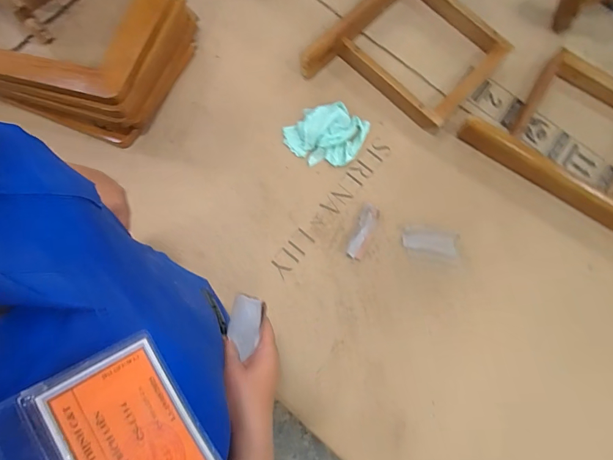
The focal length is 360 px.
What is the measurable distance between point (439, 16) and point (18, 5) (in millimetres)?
946

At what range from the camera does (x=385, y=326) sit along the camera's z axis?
0.735 m

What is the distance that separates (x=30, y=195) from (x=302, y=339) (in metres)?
0.572

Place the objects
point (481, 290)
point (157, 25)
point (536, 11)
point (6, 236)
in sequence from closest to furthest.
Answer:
point (6, 236), point (157, 25), point (481, 290), point (536, 11)

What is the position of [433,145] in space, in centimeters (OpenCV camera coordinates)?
(28.2, -18.9, 82.0)

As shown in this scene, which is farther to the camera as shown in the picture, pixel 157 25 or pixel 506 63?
pixel 506 63

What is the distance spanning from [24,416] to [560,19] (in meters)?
1.173

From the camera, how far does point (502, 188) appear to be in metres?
0.832

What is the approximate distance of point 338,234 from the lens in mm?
772

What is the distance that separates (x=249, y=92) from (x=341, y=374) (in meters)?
0.641

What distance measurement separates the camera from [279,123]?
0.821 m

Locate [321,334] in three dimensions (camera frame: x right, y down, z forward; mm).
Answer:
(28, 206, 721)

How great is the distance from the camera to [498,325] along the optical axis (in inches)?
32.19

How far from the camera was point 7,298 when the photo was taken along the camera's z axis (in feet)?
0.558

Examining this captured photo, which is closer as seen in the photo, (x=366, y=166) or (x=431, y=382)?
(x=431, y=382)

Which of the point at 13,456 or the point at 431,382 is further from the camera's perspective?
the point at 431,382

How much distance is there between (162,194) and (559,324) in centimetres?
91.1

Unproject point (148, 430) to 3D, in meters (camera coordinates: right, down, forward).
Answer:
(-0.080, 0.101, 0.181)

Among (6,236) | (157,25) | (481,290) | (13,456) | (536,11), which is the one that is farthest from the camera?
(536,11)

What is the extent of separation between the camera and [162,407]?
0.193 metres

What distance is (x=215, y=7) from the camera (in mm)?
877

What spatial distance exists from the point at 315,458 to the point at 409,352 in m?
0.803

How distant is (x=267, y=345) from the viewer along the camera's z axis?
0.401 meters
